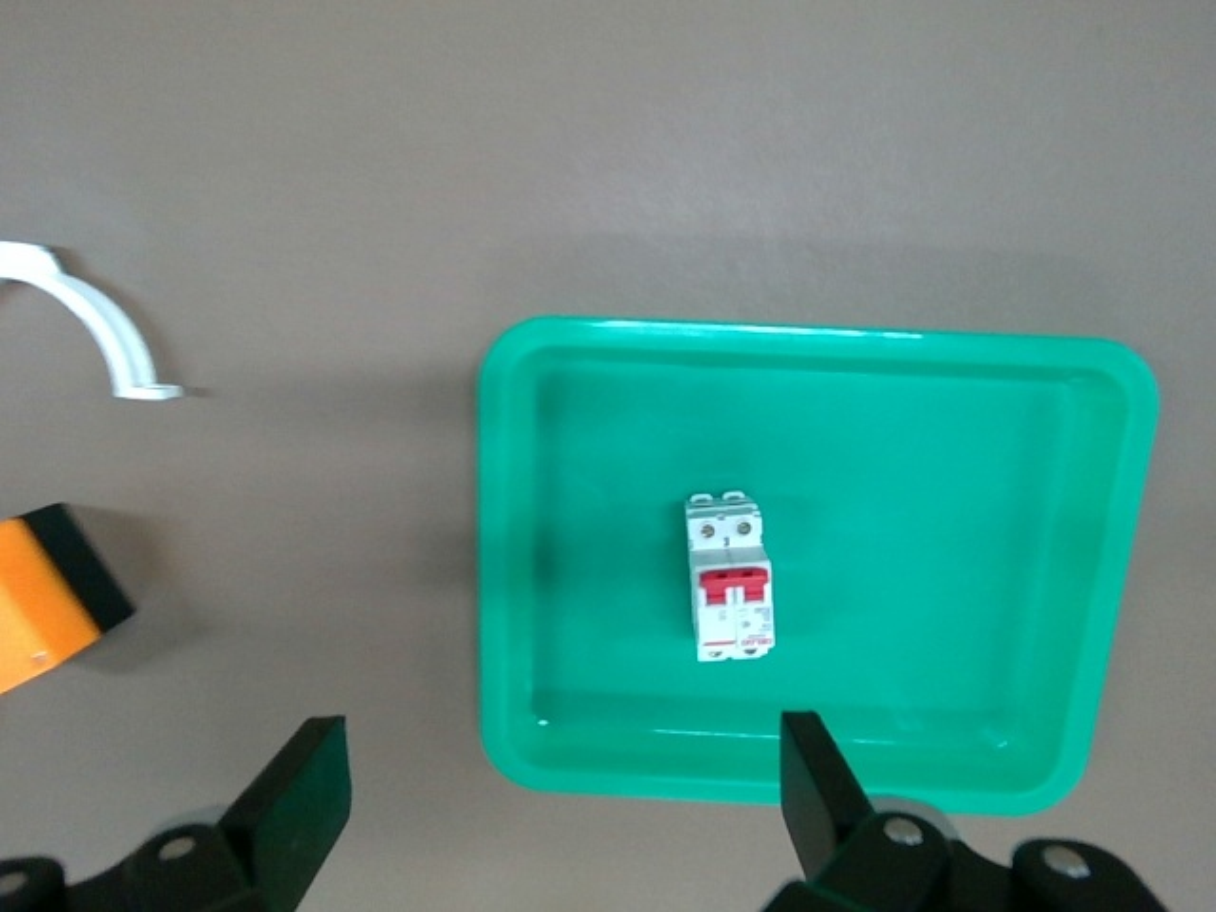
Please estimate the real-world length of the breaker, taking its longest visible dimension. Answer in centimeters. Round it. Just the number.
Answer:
9
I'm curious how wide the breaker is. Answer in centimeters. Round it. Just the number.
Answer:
4
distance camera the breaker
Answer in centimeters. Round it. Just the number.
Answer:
34
